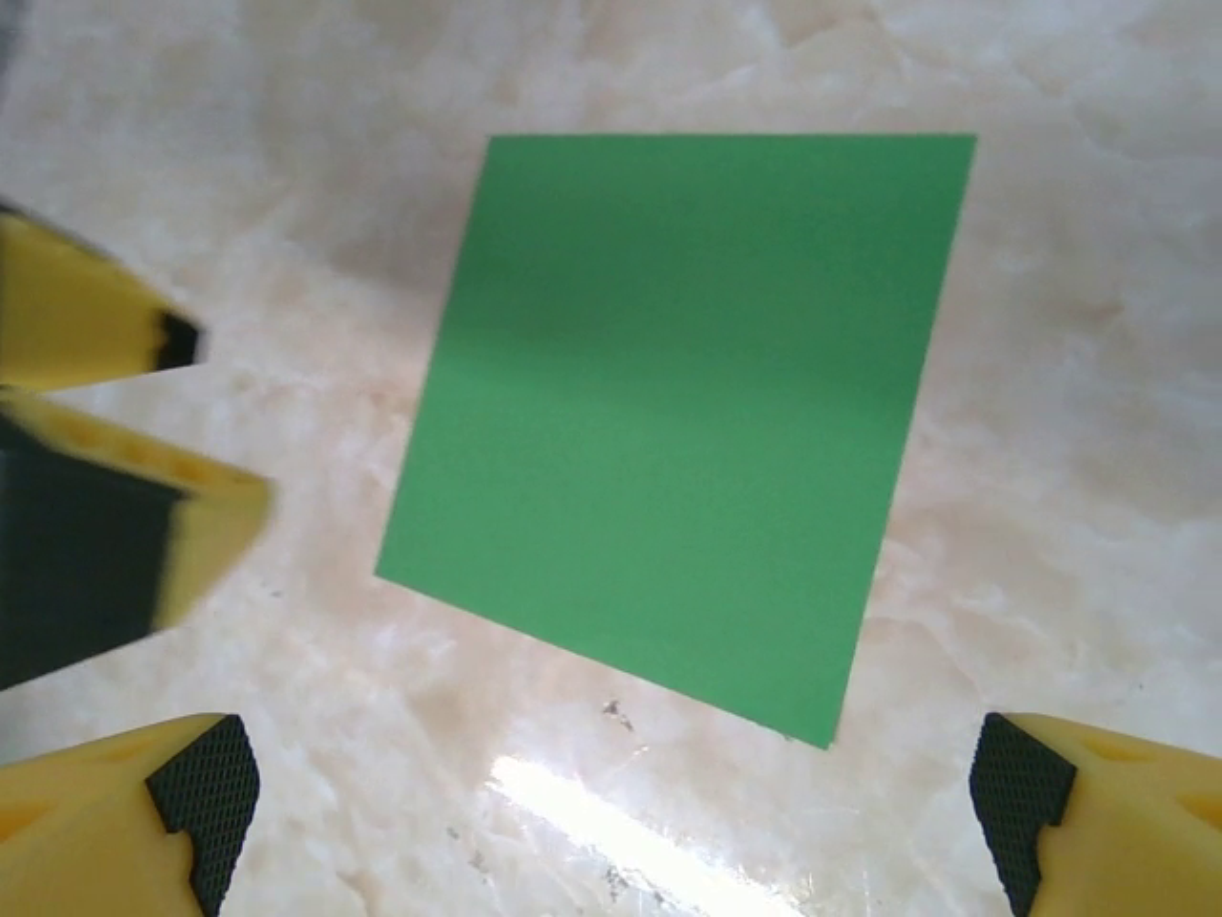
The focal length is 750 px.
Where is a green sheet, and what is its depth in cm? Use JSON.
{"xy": [655, 449], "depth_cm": 26.9}
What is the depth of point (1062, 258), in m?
0.218
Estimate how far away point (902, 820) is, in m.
0.216
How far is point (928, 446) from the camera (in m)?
0.227
